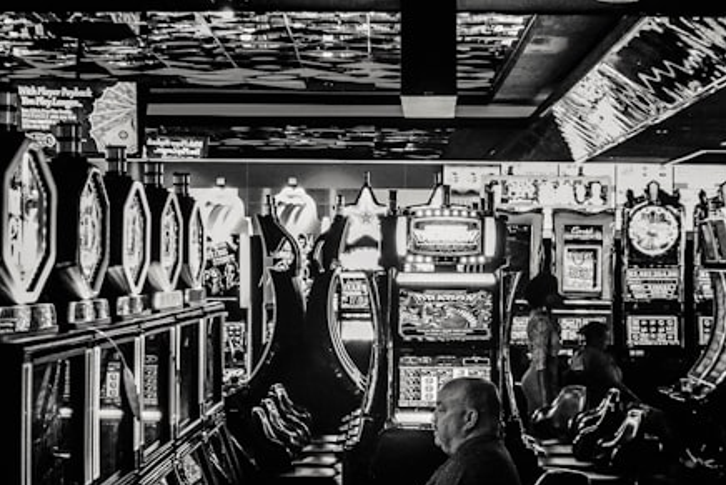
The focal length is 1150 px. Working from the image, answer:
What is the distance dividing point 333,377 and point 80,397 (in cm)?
569

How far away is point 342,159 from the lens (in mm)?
13280

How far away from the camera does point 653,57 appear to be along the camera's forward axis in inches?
278

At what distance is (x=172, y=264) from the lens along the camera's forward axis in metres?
4.36

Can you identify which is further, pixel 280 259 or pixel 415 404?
pixel 280 259

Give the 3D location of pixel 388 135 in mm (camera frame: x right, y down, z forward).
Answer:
(267, -1099, 12044)

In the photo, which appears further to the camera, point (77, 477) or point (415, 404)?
point (415, 404)

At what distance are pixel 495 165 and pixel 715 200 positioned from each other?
2.86 m

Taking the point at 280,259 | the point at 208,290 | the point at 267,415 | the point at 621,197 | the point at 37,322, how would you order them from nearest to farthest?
1. the point at 37,322
2. the point at 267,415
3. the point at 280,259
4. the point at 208,290
5. the point at 621,197

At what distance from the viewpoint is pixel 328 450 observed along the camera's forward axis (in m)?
6.82

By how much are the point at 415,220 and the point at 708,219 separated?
14.4 ft

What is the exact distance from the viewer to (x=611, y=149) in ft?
35.4

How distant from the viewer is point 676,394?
10.2 m

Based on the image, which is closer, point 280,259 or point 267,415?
point 267,415

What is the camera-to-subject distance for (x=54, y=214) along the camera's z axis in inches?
110

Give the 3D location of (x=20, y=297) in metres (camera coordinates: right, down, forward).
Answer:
(-0.76, 0.12, 2.56)

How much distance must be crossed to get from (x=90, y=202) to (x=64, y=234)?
0.20m

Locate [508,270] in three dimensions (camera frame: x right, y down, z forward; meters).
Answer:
(0.86, 0.17, 6.80)

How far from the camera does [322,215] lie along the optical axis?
14056 mm

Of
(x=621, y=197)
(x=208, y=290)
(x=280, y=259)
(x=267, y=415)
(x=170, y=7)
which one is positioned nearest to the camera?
(x=170, y=7)

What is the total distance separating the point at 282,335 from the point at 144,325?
5006 millimetres

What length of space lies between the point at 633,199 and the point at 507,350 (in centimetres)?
578

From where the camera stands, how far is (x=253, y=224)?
9.55 meters
